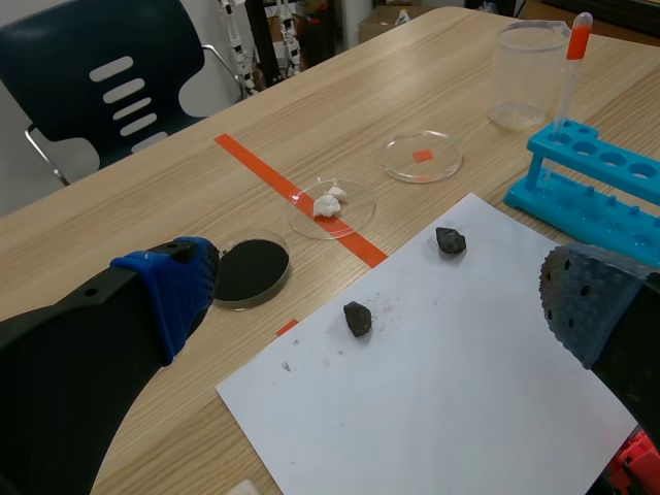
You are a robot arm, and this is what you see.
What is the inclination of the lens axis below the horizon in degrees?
46°
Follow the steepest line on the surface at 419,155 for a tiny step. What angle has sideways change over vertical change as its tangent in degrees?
89°
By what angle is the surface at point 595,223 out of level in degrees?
3°
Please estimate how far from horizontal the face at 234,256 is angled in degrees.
5°
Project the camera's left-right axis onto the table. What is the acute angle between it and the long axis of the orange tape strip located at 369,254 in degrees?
52°
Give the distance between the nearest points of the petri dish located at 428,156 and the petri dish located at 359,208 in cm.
3.5 centimetres
